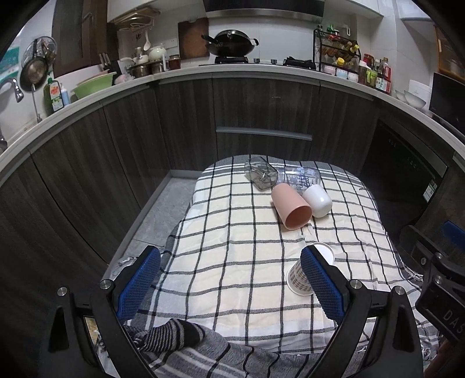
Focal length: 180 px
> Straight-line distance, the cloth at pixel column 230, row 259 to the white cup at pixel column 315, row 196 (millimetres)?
255 mm
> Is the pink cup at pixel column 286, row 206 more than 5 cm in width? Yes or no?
Yes
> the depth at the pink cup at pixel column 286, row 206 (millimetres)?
380 mm
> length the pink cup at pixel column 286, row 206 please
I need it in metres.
0.120 m
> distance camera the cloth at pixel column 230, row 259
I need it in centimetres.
35.1 cm
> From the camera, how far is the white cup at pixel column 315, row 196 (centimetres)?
40.6 cm
